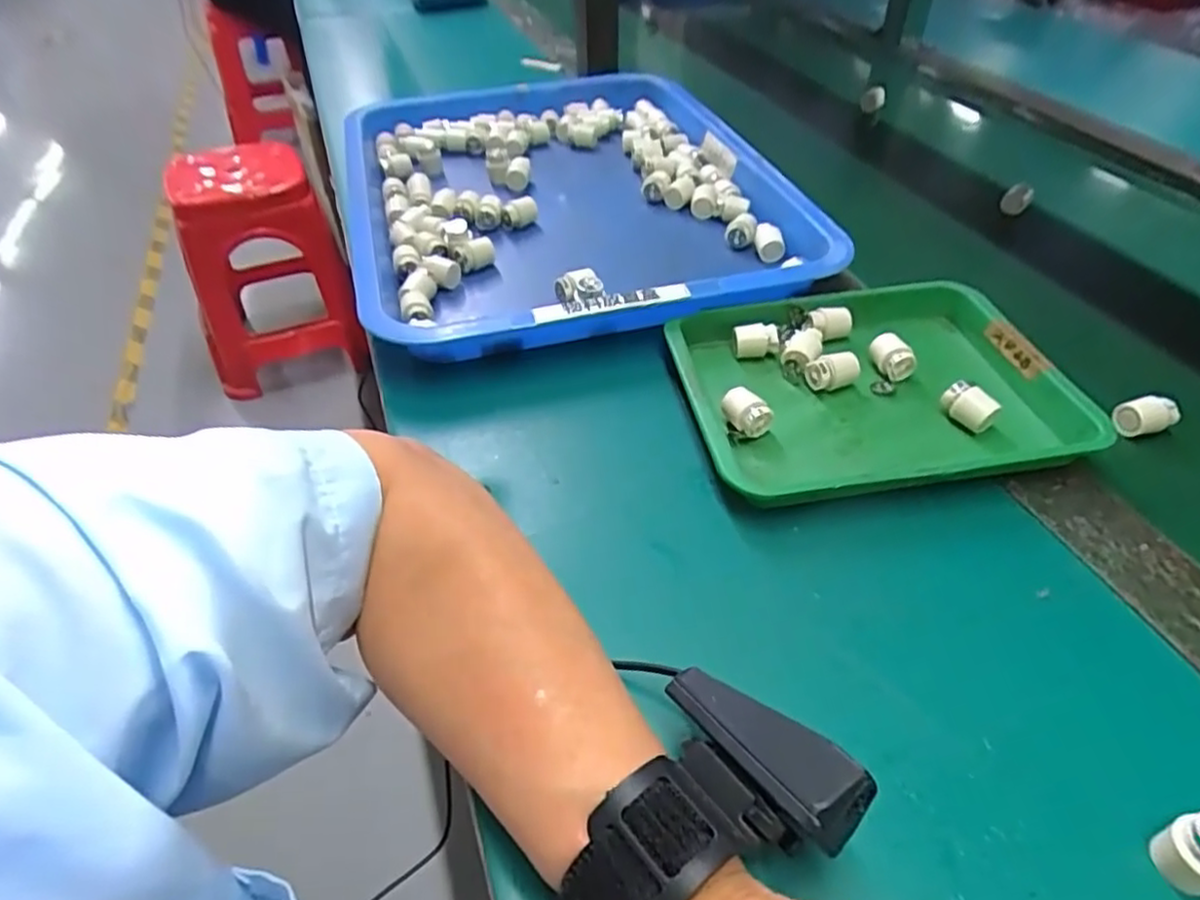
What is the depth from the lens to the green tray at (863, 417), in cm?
41.0
